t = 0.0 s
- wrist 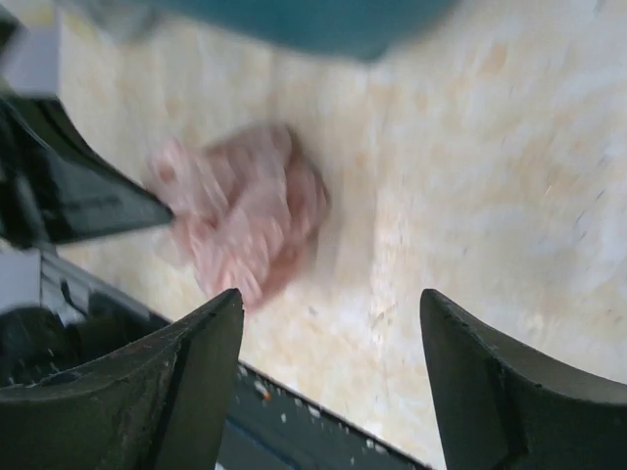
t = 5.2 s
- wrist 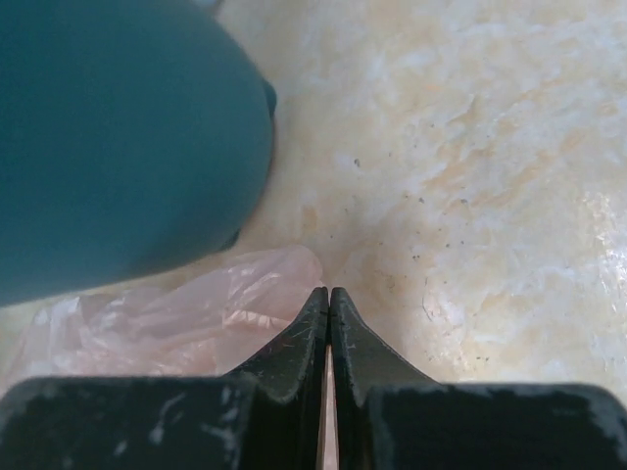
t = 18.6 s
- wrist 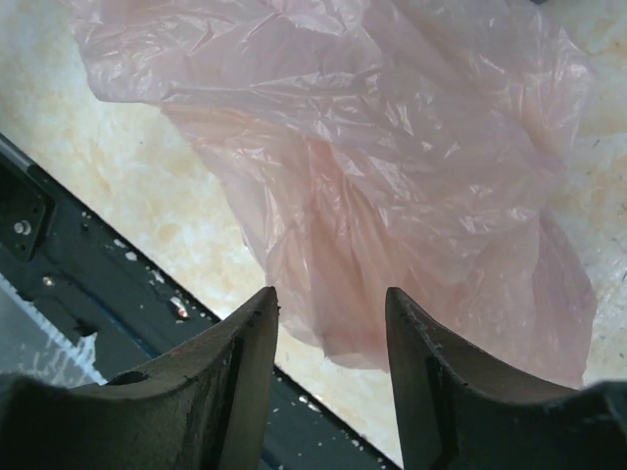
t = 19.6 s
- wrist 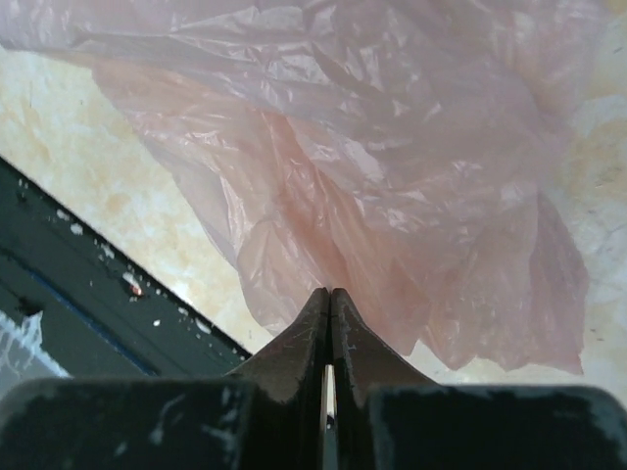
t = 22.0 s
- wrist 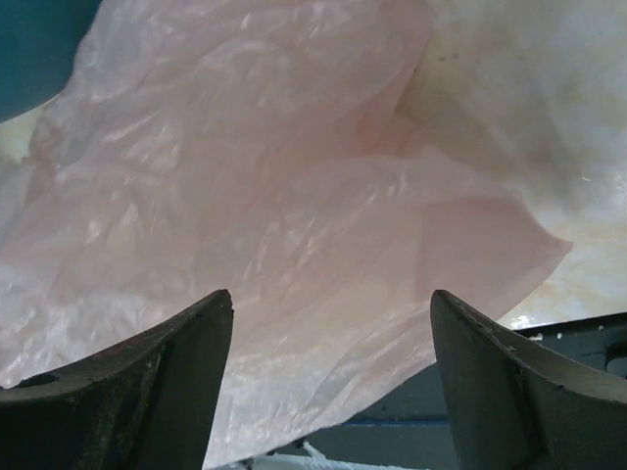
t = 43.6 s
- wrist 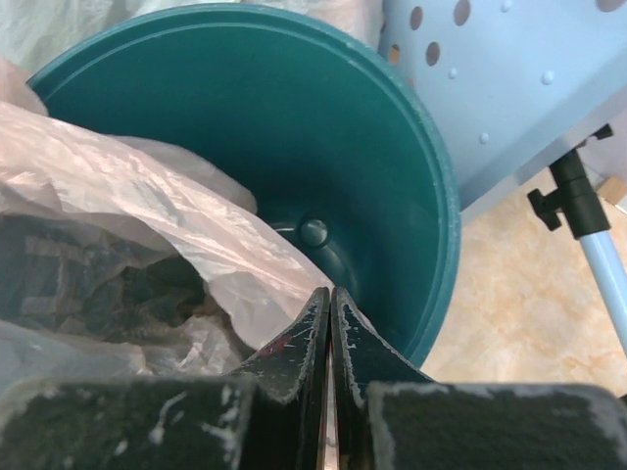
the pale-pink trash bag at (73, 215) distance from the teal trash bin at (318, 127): 6.4 in.
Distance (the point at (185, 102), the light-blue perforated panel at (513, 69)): 8.9 in.
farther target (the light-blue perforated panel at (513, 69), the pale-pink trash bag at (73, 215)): The light-blue perforated panel.
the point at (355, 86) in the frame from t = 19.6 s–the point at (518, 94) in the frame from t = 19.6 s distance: 3.2 in.
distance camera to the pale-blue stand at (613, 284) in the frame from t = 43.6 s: 10.5 in.
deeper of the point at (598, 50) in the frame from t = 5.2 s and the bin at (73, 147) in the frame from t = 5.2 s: The point at (598, 50) in the frame from t = 5.2 s.
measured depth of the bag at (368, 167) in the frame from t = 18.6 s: 6.8 in.
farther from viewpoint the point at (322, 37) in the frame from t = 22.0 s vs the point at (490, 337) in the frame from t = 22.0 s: The point at (322, 37) in the frame from t = 22.0 s.
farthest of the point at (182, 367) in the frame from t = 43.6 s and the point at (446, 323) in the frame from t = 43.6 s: The point at (446, 323) in the frame from t = 43.6 s.
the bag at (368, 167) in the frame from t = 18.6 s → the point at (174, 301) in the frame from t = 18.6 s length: 9.0 in.
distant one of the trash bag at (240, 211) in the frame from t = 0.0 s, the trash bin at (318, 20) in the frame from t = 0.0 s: The trash bag.
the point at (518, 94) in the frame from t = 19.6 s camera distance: 7.8 in.
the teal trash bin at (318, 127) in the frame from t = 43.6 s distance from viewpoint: 11.9 in.
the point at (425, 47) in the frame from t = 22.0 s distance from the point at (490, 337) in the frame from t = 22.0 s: 5.1 in.
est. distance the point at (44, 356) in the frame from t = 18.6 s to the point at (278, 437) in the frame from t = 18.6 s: 10.0 in.
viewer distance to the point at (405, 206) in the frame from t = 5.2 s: 12.0 in.
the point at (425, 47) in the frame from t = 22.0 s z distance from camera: 6.8 in.
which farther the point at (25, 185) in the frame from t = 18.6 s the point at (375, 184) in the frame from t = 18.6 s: The point at (25, 185) in the frame from t = 18.6 s.
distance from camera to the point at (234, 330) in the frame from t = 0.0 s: 5.3 in.
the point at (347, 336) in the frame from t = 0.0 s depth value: 13.2 in.
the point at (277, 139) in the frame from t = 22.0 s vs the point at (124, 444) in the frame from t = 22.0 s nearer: The point at (124, 444) in the frame from t = 22.0 s.
